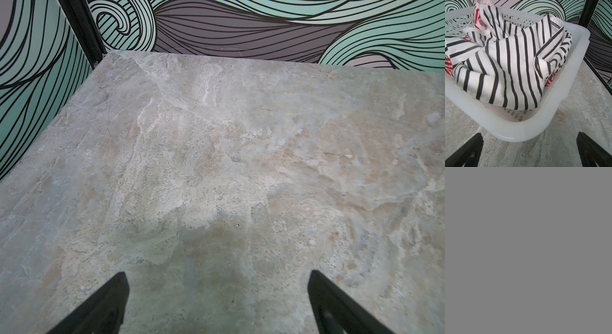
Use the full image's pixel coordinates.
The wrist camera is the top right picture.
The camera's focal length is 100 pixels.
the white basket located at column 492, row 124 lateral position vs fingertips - 2.9 centimetres left
